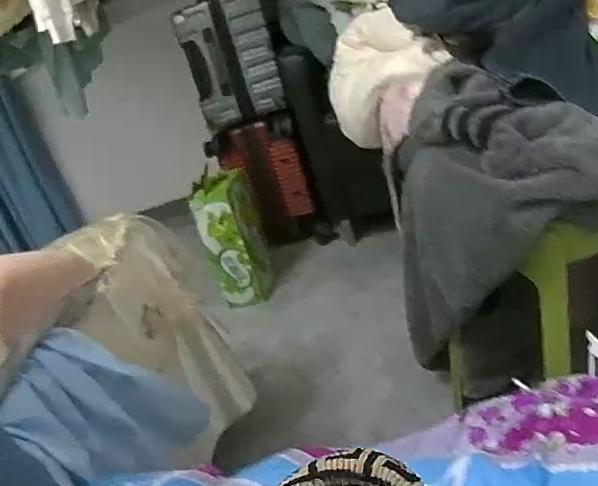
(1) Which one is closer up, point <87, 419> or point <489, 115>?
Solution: point <87, 419>
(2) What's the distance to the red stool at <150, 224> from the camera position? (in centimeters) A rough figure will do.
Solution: Not in view
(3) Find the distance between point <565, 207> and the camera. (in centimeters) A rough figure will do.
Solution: 61
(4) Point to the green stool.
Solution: <555, 320>
